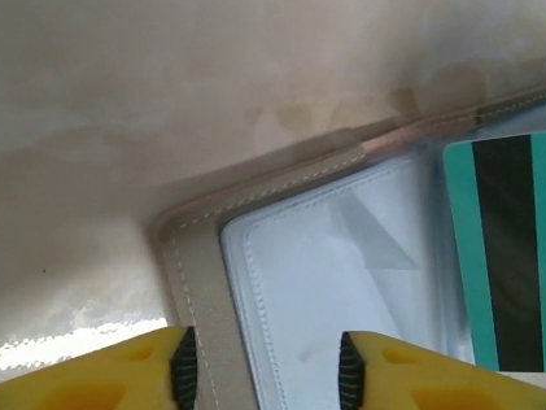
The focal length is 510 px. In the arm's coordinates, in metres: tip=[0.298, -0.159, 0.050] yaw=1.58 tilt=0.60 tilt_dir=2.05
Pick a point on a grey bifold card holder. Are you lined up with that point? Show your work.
Grey bifold card holder: pixel (332, 244)
Where the gripper would land, going straight down: (193, 286)
Offset right in the image: about 0.040 m
Offset up in the image: about 0.005 m
Image right, in the arm's axes = (cos(yaw), sin(yaw)) = (cos(1.58), sin(1.58)) = (-0.009, 1.000)
Image up, in the arm's axes = (-sin(yaw), cos(yaw)) = (-1.000, -0.009)
Move = offset right * image right + offset up * image up = 0.040 * (-0.009, 1.000) + 0.005 * (-1.000, -0.009) = (-0.005, 0.040) m
Target = tip + move = (0.298, -0.159) + (-0.005, 0.040) = (0.293, -0.119) m
Length of the move = sqrt((-0.005)^2 + 0.040^2) = 0.040 m
Lined up (within 0.02 m)? 0.040 >= 0.02, so no
